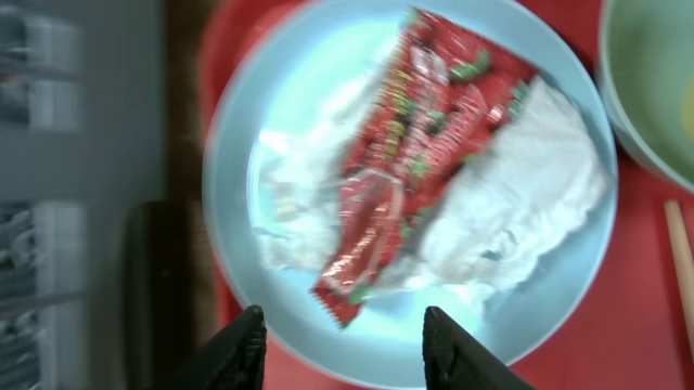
**If this image were projected onto a see-through screen, is the thin wooden chopstick at [673, 212] on the right or left for viewers behind the screen?**
left

**If the camera panned right, would the thin wooden chopstick at [673, 212]'s distance from the centre of the view grow?**
no

